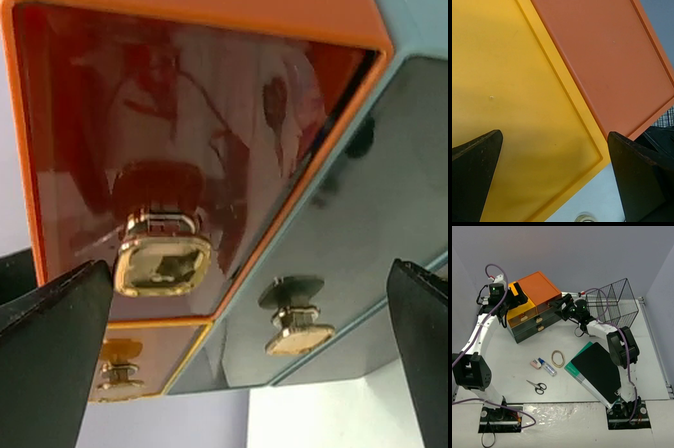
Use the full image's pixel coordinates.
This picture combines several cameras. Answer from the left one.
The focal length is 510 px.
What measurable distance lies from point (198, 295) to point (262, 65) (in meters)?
0.118

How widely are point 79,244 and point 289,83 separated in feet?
0.273

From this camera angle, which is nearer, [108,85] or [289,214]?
[108,85]

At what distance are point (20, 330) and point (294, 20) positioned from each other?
0.077 meters

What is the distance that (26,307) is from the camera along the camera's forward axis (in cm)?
10.5

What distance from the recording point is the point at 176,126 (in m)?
0.115

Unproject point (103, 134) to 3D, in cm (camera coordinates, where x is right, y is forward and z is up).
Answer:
(-2.7, 11.5, 2.0)

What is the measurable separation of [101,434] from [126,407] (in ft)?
0.154

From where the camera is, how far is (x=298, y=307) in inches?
8.90

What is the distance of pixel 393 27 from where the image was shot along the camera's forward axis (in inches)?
4.02

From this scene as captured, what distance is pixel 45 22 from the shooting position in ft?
0.287

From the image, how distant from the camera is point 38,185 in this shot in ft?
0.417

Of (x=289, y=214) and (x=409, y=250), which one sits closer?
(x=289, y=214)

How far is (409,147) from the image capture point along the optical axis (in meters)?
0.130

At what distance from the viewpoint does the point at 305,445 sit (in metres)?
0.521

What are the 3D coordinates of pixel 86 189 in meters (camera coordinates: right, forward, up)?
(-0.035, 0.131, 0.009)

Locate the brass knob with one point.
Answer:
[162, 258]
